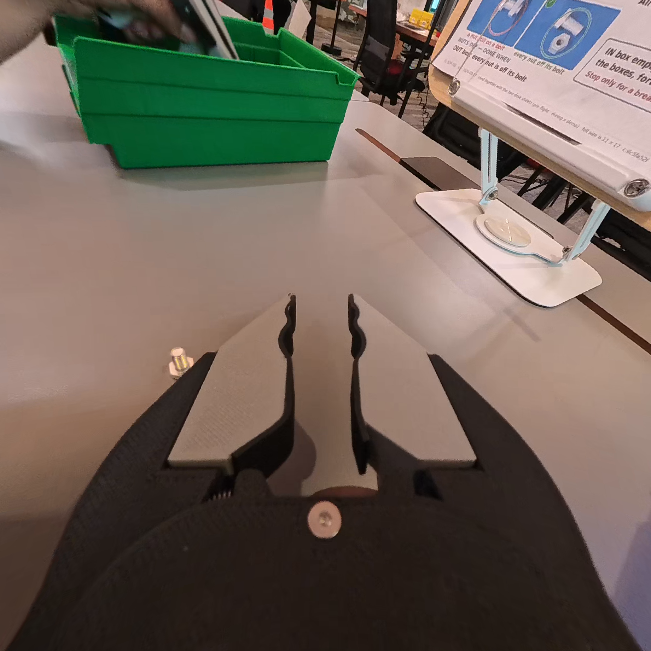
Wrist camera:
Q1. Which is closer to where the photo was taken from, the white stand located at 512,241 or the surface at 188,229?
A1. the surface at 188,229

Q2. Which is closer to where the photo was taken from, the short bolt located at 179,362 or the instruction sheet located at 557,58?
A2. the short bolt

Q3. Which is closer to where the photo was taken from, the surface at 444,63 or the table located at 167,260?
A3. the table located at 167,260

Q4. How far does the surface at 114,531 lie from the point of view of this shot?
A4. approximately 5.1 centimetres

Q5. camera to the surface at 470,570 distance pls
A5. approximately 4.4 centimetres

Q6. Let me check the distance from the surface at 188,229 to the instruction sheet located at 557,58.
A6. approximately 34.7 centimetres

